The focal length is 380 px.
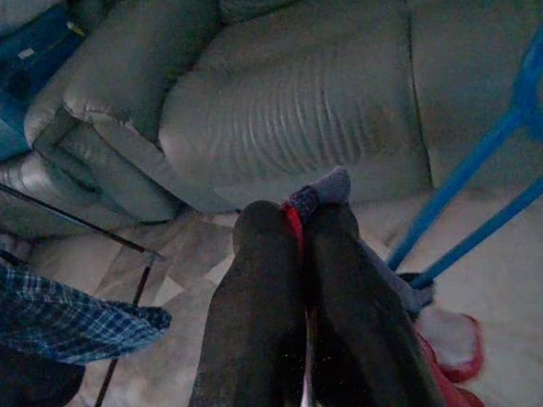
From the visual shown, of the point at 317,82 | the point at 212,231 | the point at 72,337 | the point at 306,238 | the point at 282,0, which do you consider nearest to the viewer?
the point at 306,238

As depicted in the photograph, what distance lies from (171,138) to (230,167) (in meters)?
0.155

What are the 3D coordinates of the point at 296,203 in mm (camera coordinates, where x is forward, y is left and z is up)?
(87, -6, 0)

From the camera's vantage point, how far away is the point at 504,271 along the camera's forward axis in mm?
718

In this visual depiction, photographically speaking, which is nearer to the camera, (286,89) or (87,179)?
(286,89)

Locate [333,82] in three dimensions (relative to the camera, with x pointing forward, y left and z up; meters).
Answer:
(0.634, -0.106, 0.210)

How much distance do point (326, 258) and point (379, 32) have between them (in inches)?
26.88

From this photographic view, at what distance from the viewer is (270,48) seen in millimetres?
793

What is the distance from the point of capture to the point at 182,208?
1137 mm

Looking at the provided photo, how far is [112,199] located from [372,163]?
0.753 metres

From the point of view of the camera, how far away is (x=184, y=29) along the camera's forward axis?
2.915 feet

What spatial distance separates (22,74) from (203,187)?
533 mm

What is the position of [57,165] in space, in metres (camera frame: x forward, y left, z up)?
(0.948, 0.558, 0.100)

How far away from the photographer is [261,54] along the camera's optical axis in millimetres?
798

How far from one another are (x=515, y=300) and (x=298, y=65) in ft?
1.975

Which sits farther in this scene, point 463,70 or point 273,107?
point 273,107

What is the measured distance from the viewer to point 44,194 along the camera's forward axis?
3.345ft

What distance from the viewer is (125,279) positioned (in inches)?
42.36

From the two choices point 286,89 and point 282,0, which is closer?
point 286,89

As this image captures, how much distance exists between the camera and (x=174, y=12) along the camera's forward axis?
88.6cm

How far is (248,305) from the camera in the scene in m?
0.061

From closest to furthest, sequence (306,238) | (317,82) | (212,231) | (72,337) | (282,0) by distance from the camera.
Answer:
1. (306,238)
2. (72,337)
3. (317,82)
4. (282,0)
5. (212,231)

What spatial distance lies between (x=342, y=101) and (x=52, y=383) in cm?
55.7
